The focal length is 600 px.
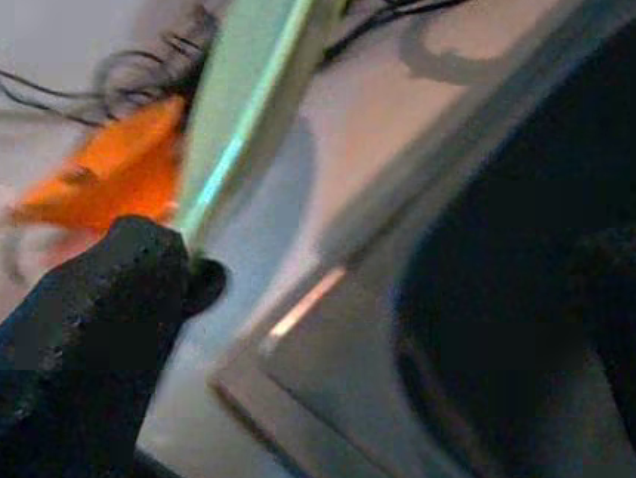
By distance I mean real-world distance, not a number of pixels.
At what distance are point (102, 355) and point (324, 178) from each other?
0.339 metres

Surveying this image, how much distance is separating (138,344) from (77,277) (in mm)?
12

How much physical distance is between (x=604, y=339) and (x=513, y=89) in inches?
11.64

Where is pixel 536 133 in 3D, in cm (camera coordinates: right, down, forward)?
(13.4, -6.5, 35.4)

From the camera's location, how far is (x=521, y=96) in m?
0.352

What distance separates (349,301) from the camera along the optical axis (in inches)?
11.22

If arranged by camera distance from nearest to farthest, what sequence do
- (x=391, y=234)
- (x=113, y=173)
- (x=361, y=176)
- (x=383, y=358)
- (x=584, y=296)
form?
(x=584, y=296)
(x=383, y=358)
(x=391, y=234)
(x=361, y=176)
(x=113, y=173)

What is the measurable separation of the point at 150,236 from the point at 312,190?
0.311 metres

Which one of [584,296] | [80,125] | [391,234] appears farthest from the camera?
[80,125]

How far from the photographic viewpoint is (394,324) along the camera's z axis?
0.938ft

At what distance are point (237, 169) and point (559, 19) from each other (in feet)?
1.111

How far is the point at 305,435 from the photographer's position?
231mm

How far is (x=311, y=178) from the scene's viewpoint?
1.376 ft

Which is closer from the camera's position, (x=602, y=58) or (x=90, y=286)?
(x=90, y=286)

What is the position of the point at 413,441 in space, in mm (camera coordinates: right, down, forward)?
(33, 69, 207)

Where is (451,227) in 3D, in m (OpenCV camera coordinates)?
(0.075, -0.007, 0.330)

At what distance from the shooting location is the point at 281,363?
274mm

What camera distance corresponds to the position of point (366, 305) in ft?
0.907

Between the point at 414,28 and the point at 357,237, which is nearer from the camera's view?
the point at 357,237

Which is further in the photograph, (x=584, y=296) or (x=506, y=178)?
(x=506, y=178)

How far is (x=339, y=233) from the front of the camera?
338 millimetres

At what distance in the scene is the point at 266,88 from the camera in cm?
14.5

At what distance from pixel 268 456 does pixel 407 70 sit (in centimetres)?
35.0
